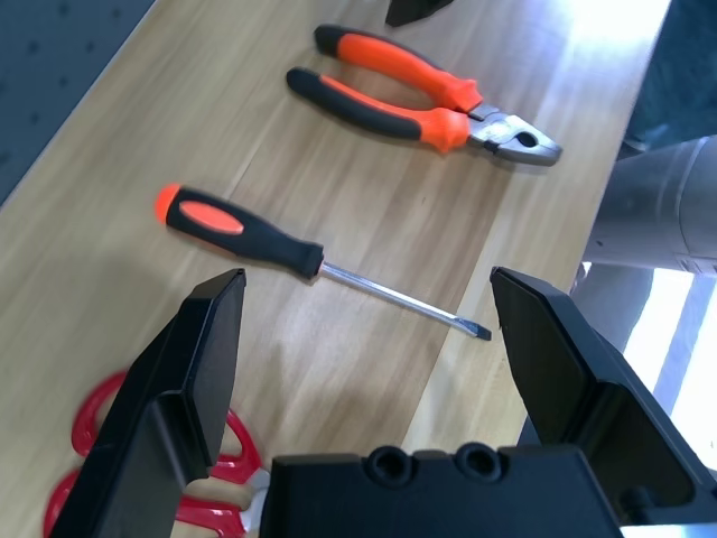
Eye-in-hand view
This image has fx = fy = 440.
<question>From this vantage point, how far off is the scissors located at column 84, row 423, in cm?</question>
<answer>21.5 cm</answer>
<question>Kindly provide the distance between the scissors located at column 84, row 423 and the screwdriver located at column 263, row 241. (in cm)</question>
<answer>12.4 cm</answer>
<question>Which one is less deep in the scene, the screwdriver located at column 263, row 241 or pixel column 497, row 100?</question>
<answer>The screwdriver located at column 263, row 241</answer>
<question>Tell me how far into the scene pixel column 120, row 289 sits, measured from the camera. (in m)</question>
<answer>0.240 m</answer>
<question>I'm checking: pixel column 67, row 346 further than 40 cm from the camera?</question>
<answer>No</answer>
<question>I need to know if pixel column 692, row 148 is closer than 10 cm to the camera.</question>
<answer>No</answer>
